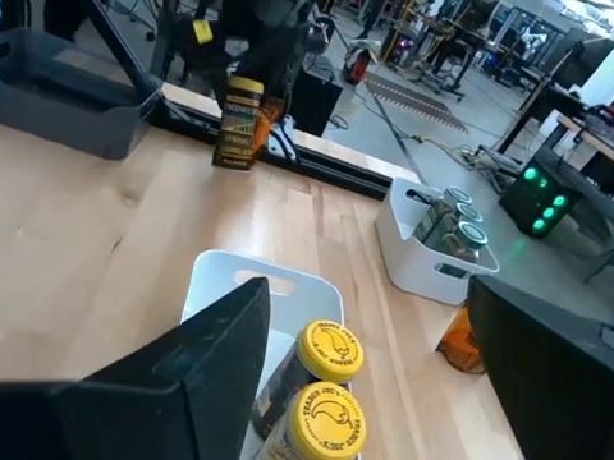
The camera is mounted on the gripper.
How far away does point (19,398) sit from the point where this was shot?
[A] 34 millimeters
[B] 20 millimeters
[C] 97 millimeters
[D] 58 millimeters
A
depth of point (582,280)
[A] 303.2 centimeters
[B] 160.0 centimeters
A
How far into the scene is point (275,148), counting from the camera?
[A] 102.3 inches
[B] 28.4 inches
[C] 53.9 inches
B
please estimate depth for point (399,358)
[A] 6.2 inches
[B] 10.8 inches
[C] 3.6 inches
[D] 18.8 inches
D
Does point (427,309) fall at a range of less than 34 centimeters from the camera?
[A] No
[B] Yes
A
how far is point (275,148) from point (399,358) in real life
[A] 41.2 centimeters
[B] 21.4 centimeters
A
